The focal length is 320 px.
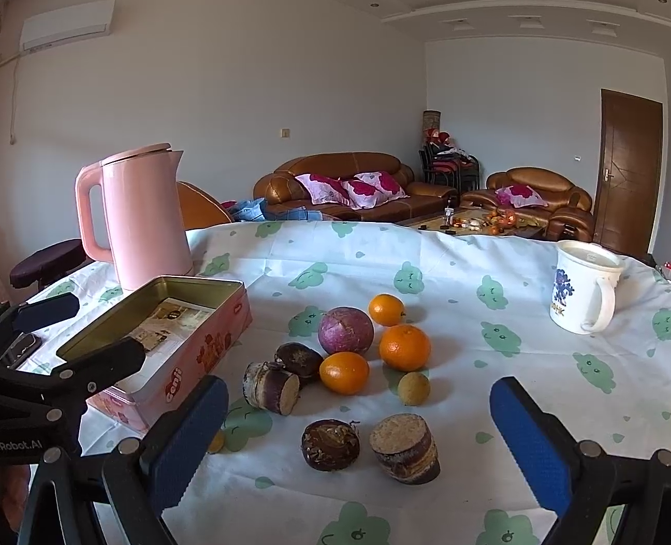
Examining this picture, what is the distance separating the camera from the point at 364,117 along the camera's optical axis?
11.478 ft

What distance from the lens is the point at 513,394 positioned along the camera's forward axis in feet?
0.283

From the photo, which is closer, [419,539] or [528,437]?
[528,437]

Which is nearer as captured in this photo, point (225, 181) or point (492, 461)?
point (492, 461)

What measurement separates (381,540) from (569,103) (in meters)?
4.526

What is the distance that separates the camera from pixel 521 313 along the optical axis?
0.356 meters

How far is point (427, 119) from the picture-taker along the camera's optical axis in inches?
168.31

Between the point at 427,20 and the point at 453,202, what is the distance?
2.551 metres

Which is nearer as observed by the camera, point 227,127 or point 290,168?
point 227,127

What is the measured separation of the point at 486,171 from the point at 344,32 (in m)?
2.617

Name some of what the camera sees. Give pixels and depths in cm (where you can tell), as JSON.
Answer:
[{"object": "pink kettle", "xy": [140, 216], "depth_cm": 40.8}, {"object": "white mug", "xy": [585, 293], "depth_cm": 28.1}, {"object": "open pink tin box", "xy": [168, 345]}, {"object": "white cloth", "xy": [472, 388], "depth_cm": 24.5}, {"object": "purple round fruit", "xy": [345, 330], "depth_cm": 27.5}]

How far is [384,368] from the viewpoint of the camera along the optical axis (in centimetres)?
28.2

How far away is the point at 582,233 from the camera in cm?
240.4

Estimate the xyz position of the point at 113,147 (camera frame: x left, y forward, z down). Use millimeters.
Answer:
(1698, 1846, -959)

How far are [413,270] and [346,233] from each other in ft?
0.413

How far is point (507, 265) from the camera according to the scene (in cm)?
41.9

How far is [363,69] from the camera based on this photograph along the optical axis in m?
3.274

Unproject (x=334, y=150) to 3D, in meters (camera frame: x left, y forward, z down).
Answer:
(0.022, 3.331, -1.348)
